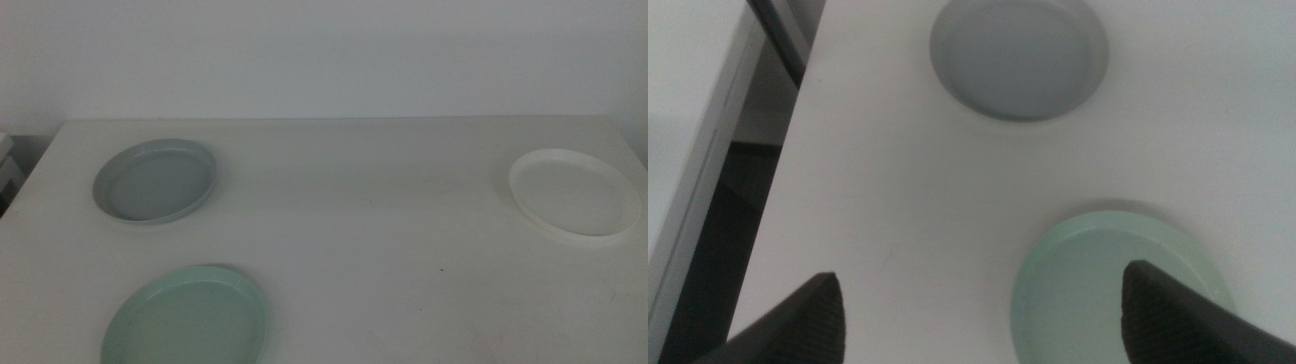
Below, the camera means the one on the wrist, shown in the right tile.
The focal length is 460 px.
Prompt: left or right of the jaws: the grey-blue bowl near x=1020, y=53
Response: Right, no doubt.

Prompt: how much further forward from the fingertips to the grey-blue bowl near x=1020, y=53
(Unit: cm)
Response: 42.2 centimetres in the pointing direction.

